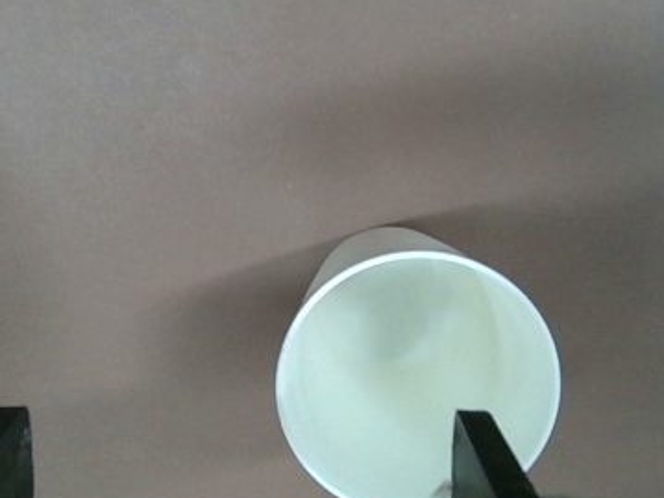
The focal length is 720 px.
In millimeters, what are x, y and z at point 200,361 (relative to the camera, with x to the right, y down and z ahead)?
(-52, 44, 285)

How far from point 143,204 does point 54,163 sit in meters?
0.037

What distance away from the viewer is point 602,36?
26.0cm

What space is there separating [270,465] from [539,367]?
0.133 m

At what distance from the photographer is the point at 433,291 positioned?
27.4 centimetres

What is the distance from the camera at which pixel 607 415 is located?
29.3 cm

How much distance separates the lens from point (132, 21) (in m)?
0.255

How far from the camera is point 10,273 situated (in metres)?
0.275

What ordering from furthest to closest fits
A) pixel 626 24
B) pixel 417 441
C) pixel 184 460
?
pixel 184 460 > pixel 626 24 > pixel 417 441

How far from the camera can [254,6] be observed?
0.255 m

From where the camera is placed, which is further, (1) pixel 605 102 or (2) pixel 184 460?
(2) pixel 184 460

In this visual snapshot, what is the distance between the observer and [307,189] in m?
0.270

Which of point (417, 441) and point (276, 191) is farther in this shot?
point (276, 191)

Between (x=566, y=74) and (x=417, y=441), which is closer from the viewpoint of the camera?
(x=417, y=441)

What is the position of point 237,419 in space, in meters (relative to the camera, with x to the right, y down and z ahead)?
(-0.038, 0.067, 0.291)

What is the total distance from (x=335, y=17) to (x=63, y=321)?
15.8cm

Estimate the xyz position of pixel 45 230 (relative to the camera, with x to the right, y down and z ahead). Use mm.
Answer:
(-111, -7, 272)

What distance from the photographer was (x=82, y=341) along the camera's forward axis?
28.2 cm

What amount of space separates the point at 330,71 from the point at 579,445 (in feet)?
0.576

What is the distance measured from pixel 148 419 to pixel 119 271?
6.2cm

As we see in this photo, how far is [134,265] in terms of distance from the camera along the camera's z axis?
10.86 inches

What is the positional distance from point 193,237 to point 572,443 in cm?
16.9

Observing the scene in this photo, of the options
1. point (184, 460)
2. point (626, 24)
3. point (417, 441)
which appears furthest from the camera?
point (184, 460)
